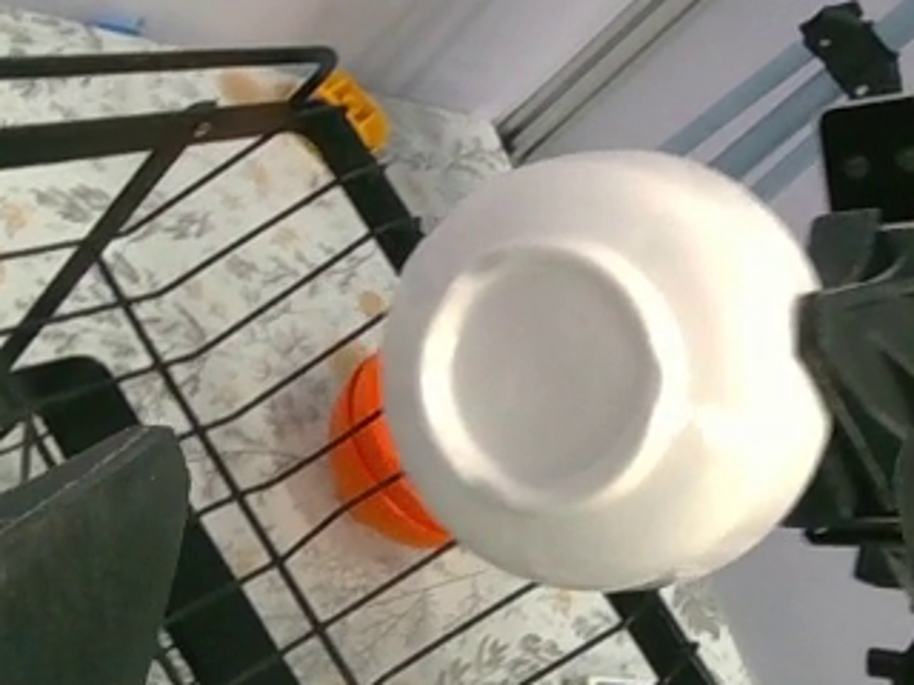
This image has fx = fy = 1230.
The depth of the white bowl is 10.2 inches.
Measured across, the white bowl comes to 3.6 inches.
